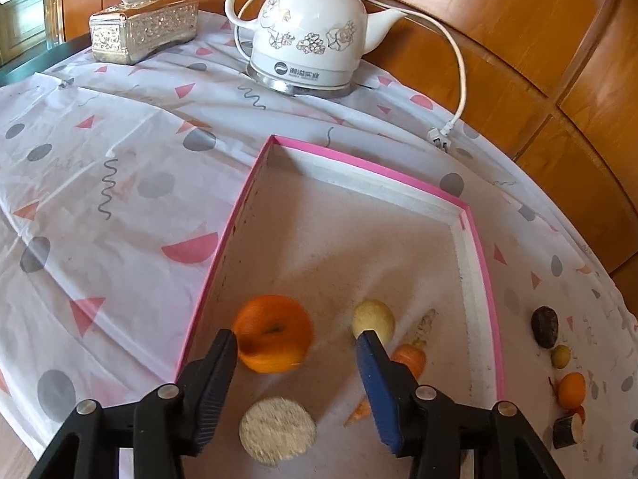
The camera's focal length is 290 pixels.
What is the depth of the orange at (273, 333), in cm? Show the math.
Real size: about 3.7 cm
Endpoints: (263, 295), (283, 371)
Size in the image = sqrt((283 - 263)^2 + (371 - 295)^2) = 79 px
Distance = focal length * real size / size in the image = 290 * 3.7 / 79 = 13.6 cm
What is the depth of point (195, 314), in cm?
12.6
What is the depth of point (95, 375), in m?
0.12
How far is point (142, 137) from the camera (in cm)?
22.3
